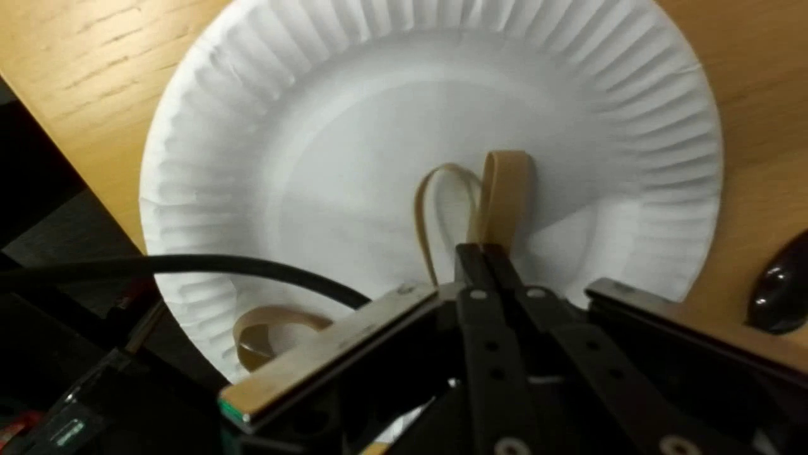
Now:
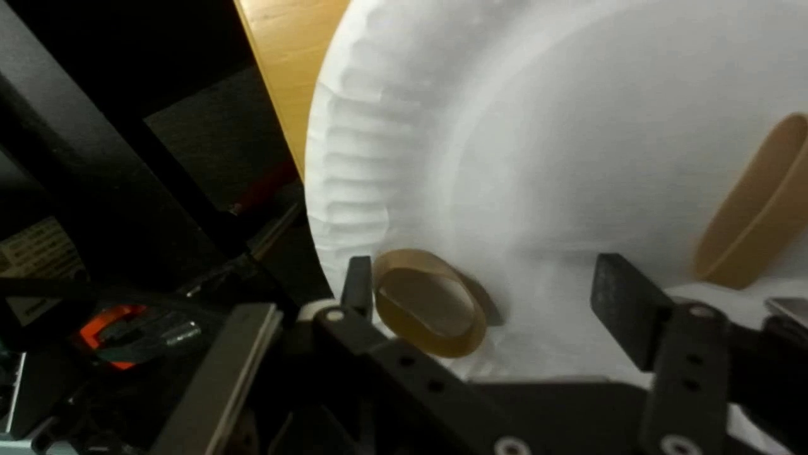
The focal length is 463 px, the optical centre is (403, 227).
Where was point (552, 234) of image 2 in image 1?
[369, 268]
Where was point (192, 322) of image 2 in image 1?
[74, 419]
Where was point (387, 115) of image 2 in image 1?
[207, 209]
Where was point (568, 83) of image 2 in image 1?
[337, 159]
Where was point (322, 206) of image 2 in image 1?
[175, 292]
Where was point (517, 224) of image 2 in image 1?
[340, 266]
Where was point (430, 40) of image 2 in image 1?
[221, 149]
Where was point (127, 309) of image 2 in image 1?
[21, 426]
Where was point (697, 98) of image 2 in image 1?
[429, 151]
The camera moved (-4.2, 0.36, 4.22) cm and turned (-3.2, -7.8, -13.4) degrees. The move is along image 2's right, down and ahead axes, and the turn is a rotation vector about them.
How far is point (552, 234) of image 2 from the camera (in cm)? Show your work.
In image 1: (369, 268)
Lens distortion: small
Without the rotation = (369, 268) rotated by (3.2, 7.8, 13.4) degrees = (426, 241)
Shift in x = 426 - 552 = -126 px
Pixels from centre = 426 - 403 = 23 px
Depth = (focal length * move right - pixels from centre * move ahead) / shift = (463 * (-4.2) - 23 * 4.22) / (-126) = (-1944.6 - 97.06) / (-126) = -2041.66 / (-126) = 16.2 cm
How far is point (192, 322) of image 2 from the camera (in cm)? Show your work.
In image 1: (74, 419)
Lens distortion: small
Without the rotation = (74, 419) rotated by (3.2, 7.8, 13.4) degrees = (137, 309)
Shift in x = 137 - 192 = -55 px
Pixels from centre = 137 - 403 = -266 px
Depth = (focal length * move right - pixels from centre * move ahead) / shift = (463 * (-4.2) - (-266) * 4.22) / (-55) = (-1944.6 - (-1122.52)) / (-55) = -822.08 / (-55) = 14.9 cm
